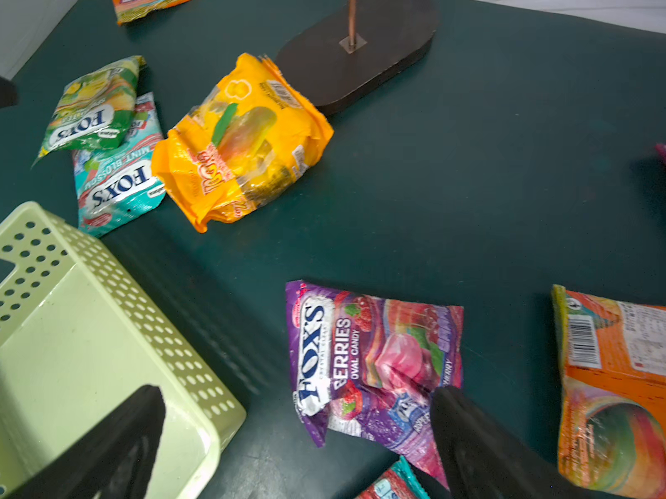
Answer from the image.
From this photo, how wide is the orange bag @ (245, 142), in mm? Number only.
167
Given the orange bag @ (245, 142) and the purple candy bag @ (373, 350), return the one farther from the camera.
orange bag
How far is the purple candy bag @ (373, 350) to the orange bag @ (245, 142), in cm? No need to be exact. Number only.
22
